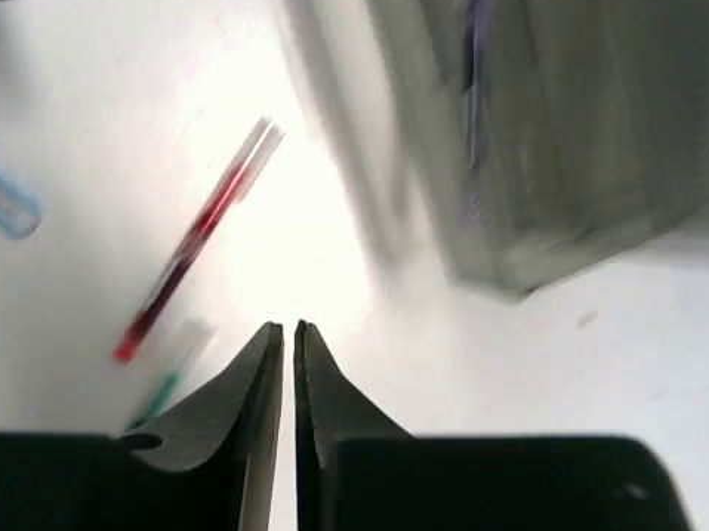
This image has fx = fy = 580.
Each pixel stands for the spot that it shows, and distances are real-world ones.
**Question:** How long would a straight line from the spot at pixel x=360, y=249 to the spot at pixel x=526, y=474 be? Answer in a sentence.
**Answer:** Going straight from the spot at pixel x=360, y=249 to the spot at pixel x=526, y=474 covers 28.0 cm.

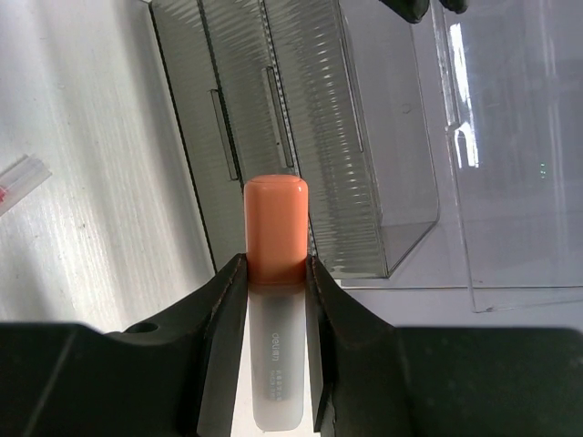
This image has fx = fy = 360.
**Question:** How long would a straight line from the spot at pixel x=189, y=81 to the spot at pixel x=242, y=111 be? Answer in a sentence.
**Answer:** Going straight from the spot at pixel x=189, y=81 to the spot at pixel x=242, y=111 covers 6.0 cm.

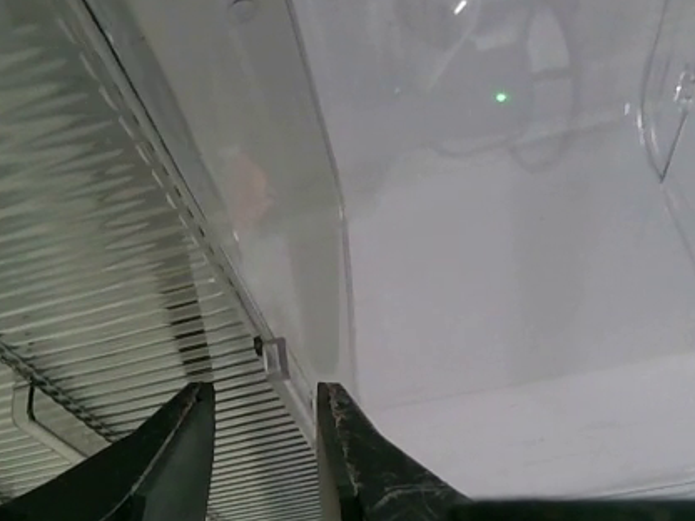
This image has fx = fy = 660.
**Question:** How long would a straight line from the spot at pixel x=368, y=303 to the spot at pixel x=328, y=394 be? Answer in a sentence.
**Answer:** Going straight from the spot at pixel x=368, y=303 to the spot at pixel x=328, y=394 covers 19.5 cm.

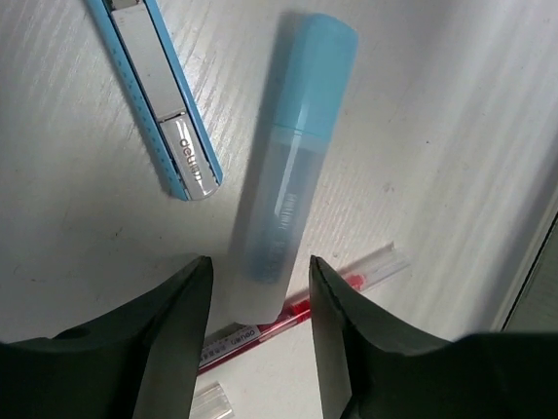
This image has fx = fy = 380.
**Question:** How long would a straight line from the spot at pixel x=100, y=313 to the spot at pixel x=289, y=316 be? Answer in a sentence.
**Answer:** Going straight from the spot at pixel x=100, y=313 to the spot at pixel x=289, y=316 covers 7.8 cm.

